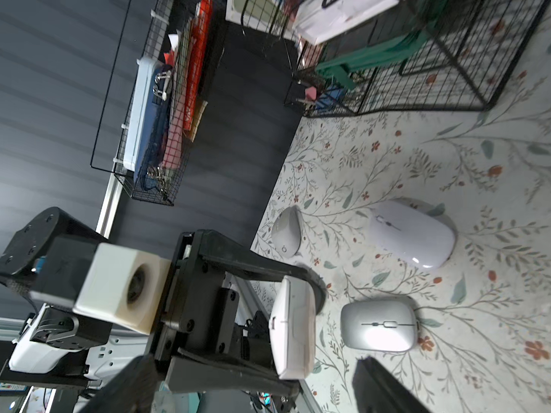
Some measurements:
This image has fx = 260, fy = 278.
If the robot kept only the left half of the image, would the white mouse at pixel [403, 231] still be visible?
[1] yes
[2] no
[2]
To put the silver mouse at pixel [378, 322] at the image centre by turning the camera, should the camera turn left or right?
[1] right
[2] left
[1]
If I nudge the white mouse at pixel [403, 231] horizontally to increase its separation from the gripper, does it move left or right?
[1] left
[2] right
[2]
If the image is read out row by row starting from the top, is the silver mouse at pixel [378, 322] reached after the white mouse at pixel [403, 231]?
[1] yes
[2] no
[1]
